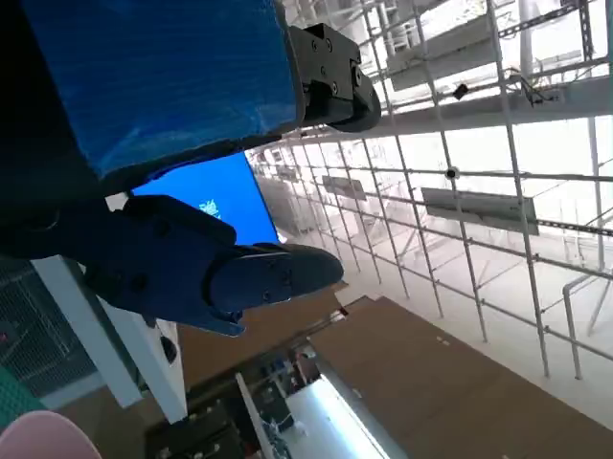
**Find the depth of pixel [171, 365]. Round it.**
around 114 cm

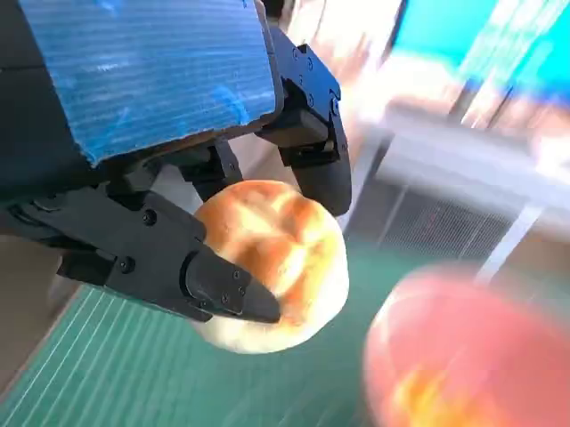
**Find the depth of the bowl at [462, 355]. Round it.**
around 29 cm

